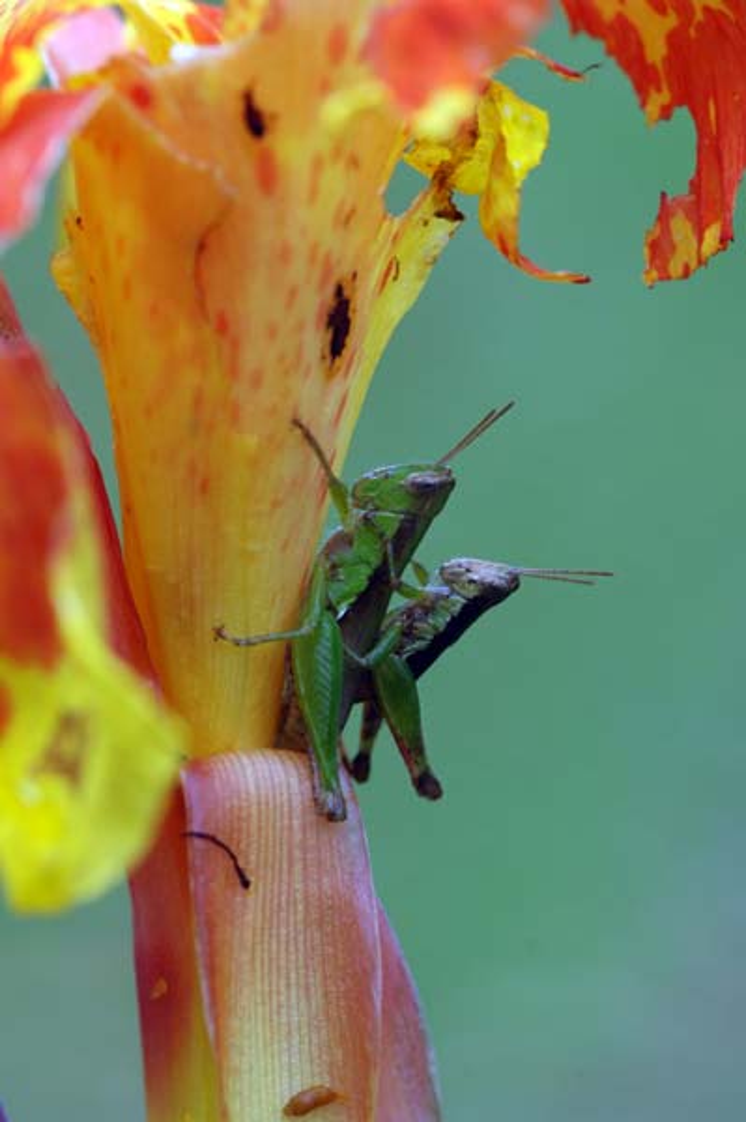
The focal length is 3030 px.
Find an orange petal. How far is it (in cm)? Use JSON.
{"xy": [236, 331], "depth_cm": 17.9}
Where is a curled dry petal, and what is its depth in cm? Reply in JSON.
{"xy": [494, 167], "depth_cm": 19.1}
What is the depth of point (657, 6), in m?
0.19
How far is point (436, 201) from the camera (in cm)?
19.6
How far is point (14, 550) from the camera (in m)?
0.15
